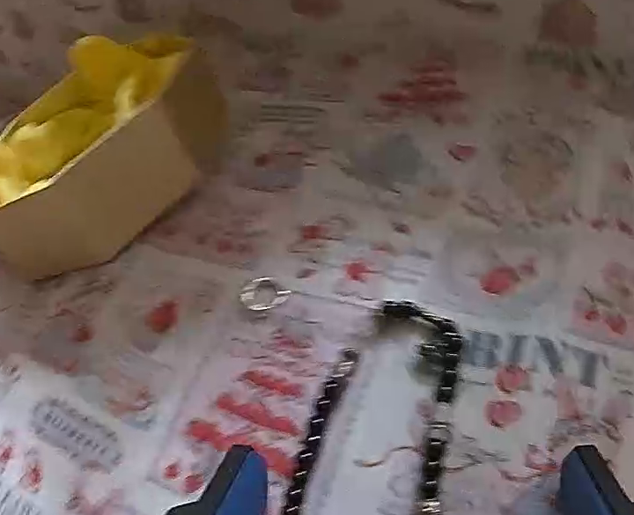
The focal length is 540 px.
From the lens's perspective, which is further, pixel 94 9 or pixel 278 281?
pixel 94 9

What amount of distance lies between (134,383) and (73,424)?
0.090 ft

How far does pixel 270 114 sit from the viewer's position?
0.248 meters

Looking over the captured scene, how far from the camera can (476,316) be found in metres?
0.152

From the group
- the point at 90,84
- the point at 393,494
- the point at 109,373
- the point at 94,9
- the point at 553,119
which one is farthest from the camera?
the point at 94,9

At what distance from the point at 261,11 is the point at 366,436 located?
248mm

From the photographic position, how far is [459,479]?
123mm

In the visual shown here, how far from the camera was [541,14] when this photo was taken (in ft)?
0.730

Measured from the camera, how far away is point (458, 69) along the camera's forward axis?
23.8 cm

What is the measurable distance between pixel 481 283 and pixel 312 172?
85 millimetres

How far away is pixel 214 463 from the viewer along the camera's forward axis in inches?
5.75

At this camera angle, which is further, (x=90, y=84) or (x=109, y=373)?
(x=90, y=84)

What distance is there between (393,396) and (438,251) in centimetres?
5.2

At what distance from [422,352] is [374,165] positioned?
0.277 feet

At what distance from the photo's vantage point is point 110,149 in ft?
0.609

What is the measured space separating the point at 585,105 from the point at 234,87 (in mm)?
174

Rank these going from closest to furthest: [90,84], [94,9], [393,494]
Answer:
[393,494] < [90,84] < [94,9]

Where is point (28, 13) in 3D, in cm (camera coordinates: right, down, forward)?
(-23.8, -19.7, 35.9)

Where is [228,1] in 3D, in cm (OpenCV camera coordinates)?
(-5.7, -15.1, 29.3)

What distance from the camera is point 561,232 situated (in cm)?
16.1

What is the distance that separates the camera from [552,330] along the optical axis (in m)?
0.141

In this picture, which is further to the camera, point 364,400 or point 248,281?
point 248,281

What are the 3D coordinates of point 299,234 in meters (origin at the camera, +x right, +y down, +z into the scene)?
(-0.006, -0.008, 0.192)
